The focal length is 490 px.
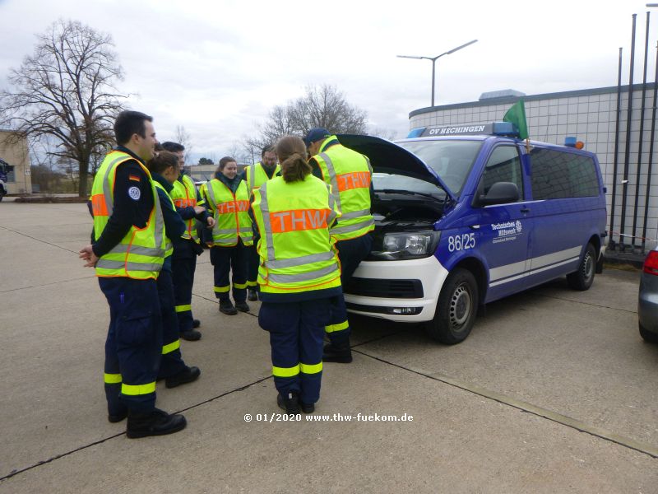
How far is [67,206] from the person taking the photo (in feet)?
86.5

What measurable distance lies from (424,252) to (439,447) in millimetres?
1669

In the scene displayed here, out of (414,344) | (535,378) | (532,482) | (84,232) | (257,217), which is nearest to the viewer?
(532,482)

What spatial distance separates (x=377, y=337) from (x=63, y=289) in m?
4.69

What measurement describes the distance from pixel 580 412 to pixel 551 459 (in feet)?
2.28

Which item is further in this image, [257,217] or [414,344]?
[414,344]

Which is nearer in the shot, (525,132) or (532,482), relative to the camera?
(532,482)

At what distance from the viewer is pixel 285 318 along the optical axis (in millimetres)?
3164

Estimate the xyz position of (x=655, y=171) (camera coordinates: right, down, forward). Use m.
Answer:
(5.96, -1.38, 8.88)

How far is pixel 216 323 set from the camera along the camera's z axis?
17.3ft

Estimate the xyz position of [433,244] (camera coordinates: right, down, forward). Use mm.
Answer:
(882, -17, 4086)

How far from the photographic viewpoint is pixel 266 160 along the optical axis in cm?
610

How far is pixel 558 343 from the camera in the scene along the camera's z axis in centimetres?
461

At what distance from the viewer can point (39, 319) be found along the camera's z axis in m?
5.46

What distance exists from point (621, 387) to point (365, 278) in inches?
83.7

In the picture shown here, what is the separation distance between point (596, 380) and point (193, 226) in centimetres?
390

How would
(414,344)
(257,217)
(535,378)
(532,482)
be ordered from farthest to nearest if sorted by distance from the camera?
(414,344), (535,378), (257,217), (532,482)

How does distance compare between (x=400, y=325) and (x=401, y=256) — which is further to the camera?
(x=400, y=325)

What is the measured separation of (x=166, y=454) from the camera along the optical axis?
2822mm

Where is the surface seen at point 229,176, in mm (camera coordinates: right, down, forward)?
(-1126, -792, 5477)

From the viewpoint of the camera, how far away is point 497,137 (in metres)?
5.16

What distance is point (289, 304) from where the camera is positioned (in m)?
3.17

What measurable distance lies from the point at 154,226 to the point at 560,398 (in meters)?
3.04
